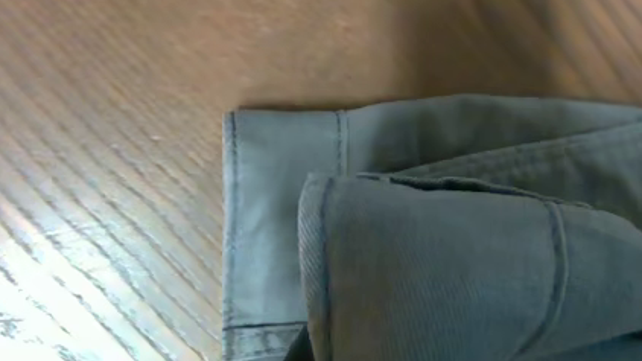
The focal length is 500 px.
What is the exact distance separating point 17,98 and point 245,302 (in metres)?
0.10

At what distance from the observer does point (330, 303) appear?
0.09 metres

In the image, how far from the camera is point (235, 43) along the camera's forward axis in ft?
0.57

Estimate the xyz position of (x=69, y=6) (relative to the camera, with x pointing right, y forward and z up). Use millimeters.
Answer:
(-83, 165, 57)

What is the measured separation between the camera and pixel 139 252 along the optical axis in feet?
0.56

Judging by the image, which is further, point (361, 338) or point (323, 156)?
point (323, 156)

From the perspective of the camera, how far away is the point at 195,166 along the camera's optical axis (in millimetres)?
172

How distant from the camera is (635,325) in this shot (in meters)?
0.17

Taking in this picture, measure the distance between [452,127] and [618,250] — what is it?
0.07 m

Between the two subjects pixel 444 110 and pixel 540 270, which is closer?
pixel 540 270

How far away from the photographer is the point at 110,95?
0.17m

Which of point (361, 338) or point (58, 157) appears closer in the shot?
point (361, 338)

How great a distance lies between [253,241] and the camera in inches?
6.84

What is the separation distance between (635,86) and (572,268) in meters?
0.10

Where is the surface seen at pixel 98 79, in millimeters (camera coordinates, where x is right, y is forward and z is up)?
(-74, 167, 34)

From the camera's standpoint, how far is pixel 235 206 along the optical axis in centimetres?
17.3

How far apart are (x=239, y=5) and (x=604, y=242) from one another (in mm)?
146

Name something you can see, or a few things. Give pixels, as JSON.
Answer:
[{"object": "grey fabric", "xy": [496, 265]}]
